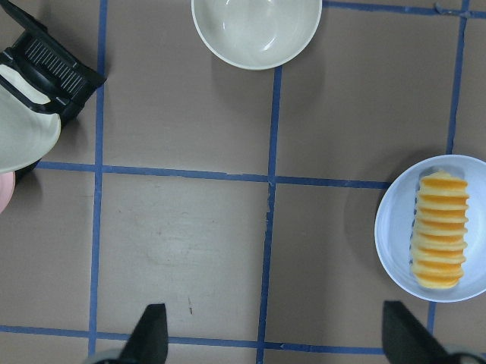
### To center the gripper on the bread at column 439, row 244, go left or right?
Right.

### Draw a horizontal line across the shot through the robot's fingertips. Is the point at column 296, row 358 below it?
Yes.

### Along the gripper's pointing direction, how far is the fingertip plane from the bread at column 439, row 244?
29 centimeters.

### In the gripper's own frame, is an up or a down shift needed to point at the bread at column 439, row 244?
Down.

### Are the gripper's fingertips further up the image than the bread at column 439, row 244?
No.

